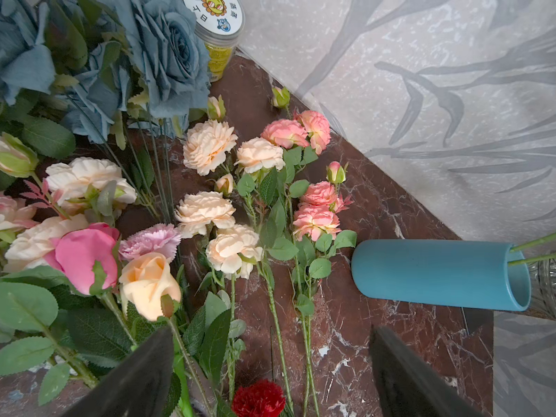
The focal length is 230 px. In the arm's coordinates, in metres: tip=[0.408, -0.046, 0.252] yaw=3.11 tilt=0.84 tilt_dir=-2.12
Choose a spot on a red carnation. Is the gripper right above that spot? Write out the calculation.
Red carnation: pixel (260, 400)
Where the gripper would land: (183, 291)
Error right in the picture ≈ 0.090 m
Error up in the picture ≈ -0.115 m
Picture right, in the arm's axes = (cos(yaw), sin(yaw)) = (cos(3.11), sin(3.11)) = (-1.000, 0.032)
Picture up, in the arm's axes = (-sin(yaw), cos(yaw)) = (-0.032, -1.000)
Move = error right * picture right + error up * picture up = 0.090 * (-1.000, 0.032) + (-0.115) * (-0.032, -1.000) = (-0.086, 0.118) m
Goal = tip + move = (0.408, -0.046) + (-0.086, 0.118) = (0.322, 0.072) m
Length of the move = sqrt((-0.086)^2 + 0.118^2) = 0.146 m
Lined up (within 0.02 m)? 0.146 >= 0.02, so no
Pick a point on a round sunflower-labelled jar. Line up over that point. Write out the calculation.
Round sunflower-labelled jar: pixel (220, 15)
Where the gripper would land: (183, 291)
Error right in the picture ≈ 0.007 m
Error up in the picture ≈ 0.316 m
Picture right, in the arm's axes = (cos(yaw), sin(yaw)) = (cos(3.11), sin(3.11)) = (-1.000, 0.032)
Picture up, in the arm's axes = (-sin(yaw), cos(yaw)) = (-0.032, -1.000)
Move = error right * picture right + error up * picture up = 0.007 * (-1.000, 0.032) + 0.316 * (-0.032, -1.000) = (-0.017, -0.316) m
Goal = tip + move = (0.408, -0.046) + (-0.017, -0.316) = (0.391, -0.362) m
Length of the move = sqrt((-0.017)^2 + (-0.316)^2) = 0.316 m
Lined up before moving (within 0.02 m)? 0.316 >= 0.02, so no
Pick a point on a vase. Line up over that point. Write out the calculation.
Vase: pixel (443, 272)
Where the gripper would land: (183, 291)
Error right in the picture ≈ 0.298 m
Error up in the picture ≈ 0.019 m
Picture right, in the arm's axes = (cos(yaw), sin(yaw)) = (cos(3.11), sin(3.11)) = (-1.000, 0.032)
Picture up, in the arm's axes = (-sin(yaw), cos(yaw)) = (-0.032, -1.000)
Move = error right * picture right + error up * picture up = 0.298 * (-1.000, 0.032) + 0.019 * (-0.032, -1.000) = (-0.299, -0.009) m
Goal = tip + move = (0.408, -0.046) + (-0.299, -0.009) = (0.109, -0.055) m
Length of the move = sqrt((-0.299)^2 + (-0.009)^2) = 0.299 m
Lined up before moving (within 0.02 m)? 0.299 >= 0.02, so no
